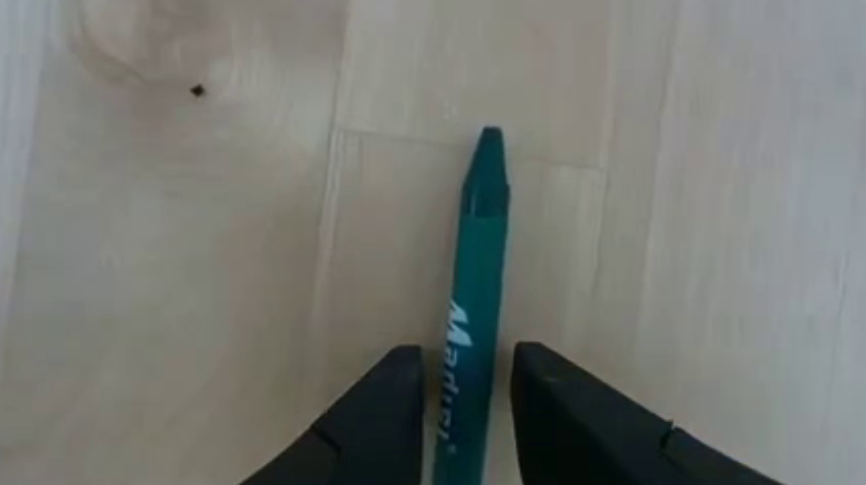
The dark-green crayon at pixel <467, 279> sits 0.019 m from the gripper's fingertips.
